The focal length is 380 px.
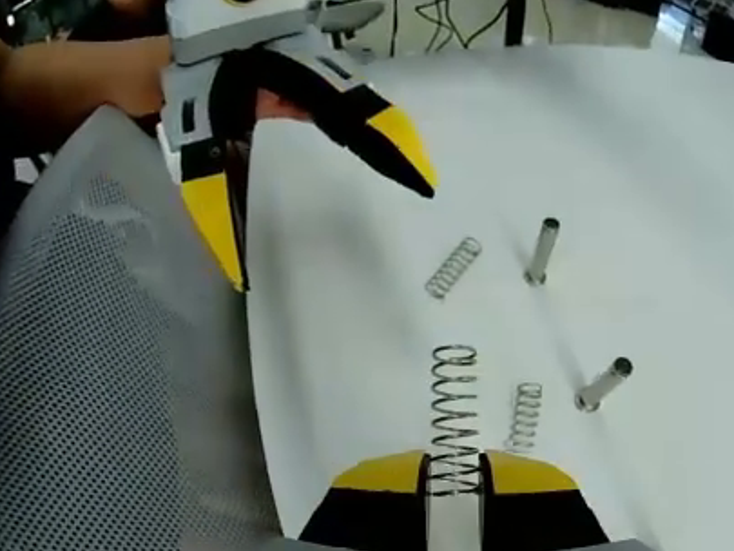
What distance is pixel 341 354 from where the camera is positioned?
25.1cm

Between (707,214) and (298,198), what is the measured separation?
1.343 ft

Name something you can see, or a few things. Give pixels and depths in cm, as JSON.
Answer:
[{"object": "spring", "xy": [453, 405], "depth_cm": 21.7}]

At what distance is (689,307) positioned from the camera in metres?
0.219

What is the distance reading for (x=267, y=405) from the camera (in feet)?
0.778

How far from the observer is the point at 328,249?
307 mm

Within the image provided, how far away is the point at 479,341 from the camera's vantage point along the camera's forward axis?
239mm

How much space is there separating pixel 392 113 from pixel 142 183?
199 millimetres

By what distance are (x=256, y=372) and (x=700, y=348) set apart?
32.3 centimetres

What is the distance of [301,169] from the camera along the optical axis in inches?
14.89

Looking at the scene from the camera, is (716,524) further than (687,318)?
No

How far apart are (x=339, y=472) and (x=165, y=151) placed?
7.65 inches

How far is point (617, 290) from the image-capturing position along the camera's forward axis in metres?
0.242

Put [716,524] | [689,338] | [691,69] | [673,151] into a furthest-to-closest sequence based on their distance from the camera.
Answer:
[691,69] > [673,151] > [689,338] > [716,524]

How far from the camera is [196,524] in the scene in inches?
7.02

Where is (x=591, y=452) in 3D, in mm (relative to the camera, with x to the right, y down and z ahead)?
(129, 107, 181)

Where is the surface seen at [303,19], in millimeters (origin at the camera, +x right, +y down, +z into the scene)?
(-41, -139, 175)

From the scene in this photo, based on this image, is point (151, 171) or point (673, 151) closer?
point (151, 171)
